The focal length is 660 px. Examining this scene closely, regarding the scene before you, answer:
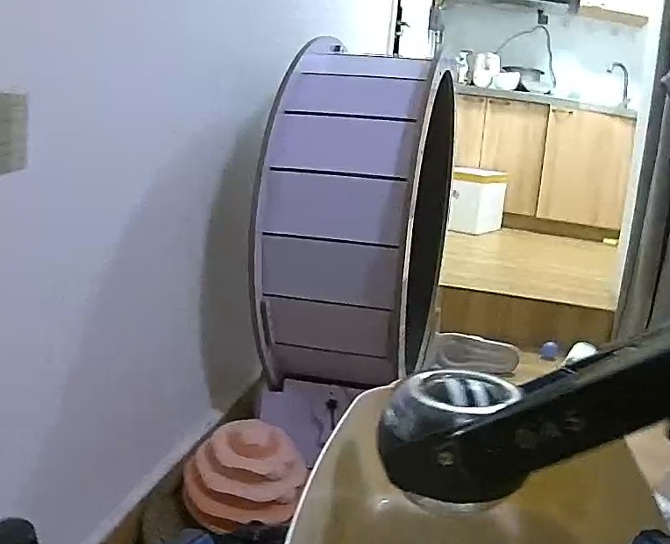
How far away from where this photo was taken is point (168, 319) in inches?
45.18

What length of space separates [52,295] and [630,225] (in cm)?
182.6

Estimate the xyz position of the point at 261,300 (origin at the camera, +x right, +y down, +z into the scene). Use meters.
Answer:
(-0.134, 0.049, 1.192)

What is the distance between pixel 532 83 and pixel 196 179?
293.8 centimetres

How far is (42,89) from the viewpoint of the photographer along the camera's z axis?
742 millimetres

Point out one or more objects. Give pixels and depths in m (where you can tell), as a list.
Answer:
- purple wheel [345,216]: 1.120 m
- pink tiered toy [248,479]: 1.036 m
- tray [301,540]

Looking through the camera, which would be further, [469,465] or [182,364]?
[182,364]

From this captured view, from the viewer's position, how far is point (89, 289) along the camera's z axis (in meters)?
0.90

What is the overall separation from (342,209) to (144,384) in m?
0.45

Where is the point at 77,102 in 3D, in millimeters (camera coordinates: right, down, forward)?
(-347, -236, 814)

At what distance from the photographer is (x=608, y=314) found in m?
2.10

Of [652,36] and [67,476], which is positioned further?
[652,36]

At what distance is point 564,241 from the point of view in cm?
330.4

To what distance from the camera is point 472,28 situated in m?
3.79

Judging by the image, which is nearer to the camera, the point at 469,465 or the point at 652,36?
the point at 469,465

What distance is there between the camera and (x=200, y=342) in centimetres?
127.9

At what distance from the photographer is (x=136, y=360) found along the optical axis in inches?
41.27

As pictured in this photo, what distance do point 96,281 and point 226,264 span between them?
461 millimetres
